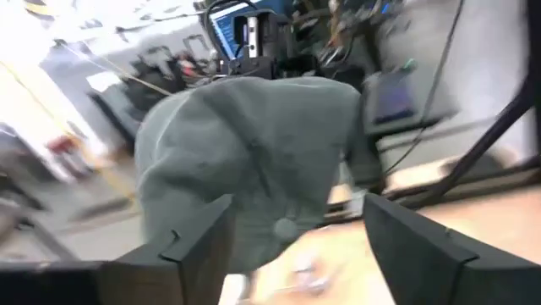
Question: Along the approach vector, what's the offset from the TCP to the spot near 254,152? Tell me briefly.
Answer: 60 mm forward.

Question: left or right of the gripper, the spot near 254,152? Tell me briefly.
Answer: From what I can see, left.

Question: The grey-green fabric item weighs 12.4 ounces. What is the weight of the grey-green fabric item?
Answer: 12.4 ounces

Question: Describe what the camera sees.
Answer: Two dark gripper fingers reach in from the bottom edge, with a grey-green fabric item just beyond them. Behind it is a cluttered workspace with black equipment, cables and what looks like a screen, and a light wood-coloured surface lies at the lower right. The picture is tilted and much of it is blurred.

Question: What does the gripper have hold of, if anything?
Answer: The gripper doesn't appear to be holding anything, though a grey-green fabric item is right in front of its fingers.

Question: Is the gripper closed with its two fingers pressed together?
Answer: No, the two fingers are spread apart.

